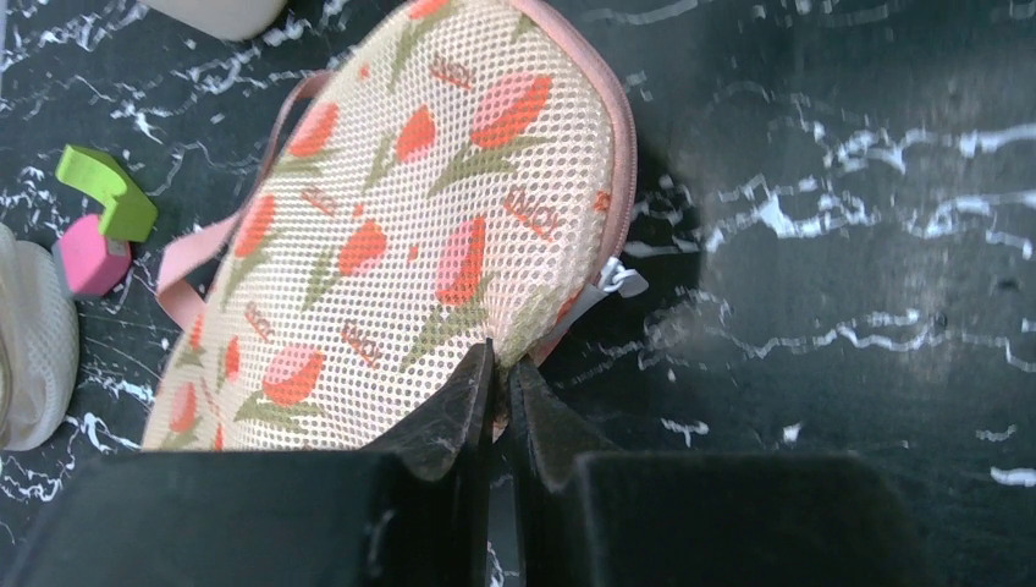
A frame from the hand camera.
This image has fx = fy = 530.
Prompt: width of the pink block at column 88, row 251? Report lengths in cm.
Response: About 4.7 cm

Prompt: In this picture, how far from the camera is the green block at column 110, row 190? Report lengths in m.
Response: About 0.346 m

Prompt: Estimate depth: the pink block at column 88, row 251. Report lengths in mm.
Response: About 335 mm

